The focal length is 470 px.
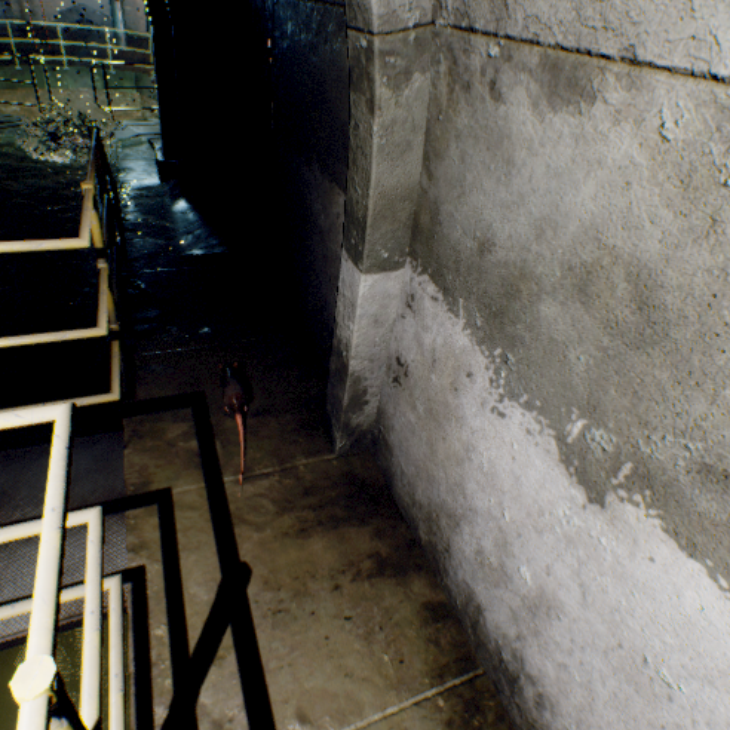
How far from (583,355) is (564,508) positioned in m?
0.51

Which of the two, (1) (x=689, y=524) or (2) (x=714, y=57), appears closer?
(2) (x=714, y=57)

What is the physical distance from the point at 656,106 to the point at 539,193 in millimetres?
396

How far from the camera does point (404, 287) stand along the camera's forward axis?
2.26 m

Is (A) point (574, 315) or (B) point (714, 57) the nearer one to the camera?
(B) point (714, 57)

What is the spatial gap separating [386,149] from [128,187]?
25.1 feet

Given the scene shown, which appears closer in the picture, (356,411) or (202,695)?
(202,695)

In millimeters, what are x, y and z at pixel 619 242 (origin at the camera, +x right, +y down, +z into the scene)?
(615, -302, 1168)

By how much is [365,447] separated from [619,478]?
1.80 m

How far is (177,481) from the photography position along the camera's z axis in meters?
2.63

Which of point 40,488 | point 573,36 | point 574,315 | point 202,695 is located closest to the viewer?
point 573,36

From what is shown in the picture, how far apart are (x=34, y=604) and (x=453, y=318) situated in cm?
156

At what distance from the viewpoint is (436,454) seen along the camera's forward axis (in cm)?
225

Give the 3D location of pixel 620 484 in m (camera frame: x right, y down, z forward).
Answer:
(0.69, 0.31, 1.35)

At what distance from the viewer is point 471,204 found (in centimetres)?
167

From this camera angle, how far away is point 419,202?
1984mm

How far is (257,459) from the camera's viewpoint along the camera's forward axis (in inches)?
111

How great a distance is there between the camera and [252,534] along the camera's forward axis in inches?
97.1

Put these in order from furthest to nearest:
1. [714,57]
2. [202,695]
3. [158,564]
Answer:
[158,564] → [202,695] → [714,57]

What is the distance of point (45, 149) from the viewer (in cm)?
905

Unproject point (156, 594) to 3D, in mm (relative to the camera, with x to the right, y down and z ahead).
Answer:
(-944, 1022, 2175)

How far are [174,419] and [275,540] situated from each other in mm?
1047

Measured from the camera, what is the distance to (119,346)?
301cm
